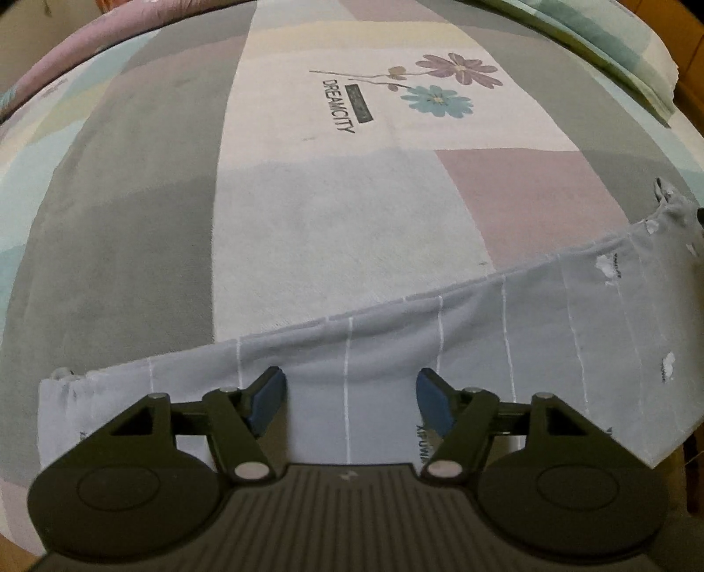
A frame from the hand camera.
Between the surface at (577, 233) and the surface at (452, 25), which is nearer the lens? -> The surface at (577, 233) is the nearer one.
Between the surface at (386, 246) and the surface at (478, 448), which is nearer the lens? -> The surface at (478, 448) is the nearer one.
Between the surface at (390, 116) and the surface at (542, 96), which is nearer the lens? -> The surface at (390, 116) is the nearer one.
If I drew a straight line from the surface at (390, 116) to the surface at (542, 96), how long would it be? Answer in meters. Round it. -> The distance is about 0.23 metres.
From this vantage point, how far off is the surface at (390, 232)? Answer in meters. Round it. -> Its depth is about 0.20 metres.
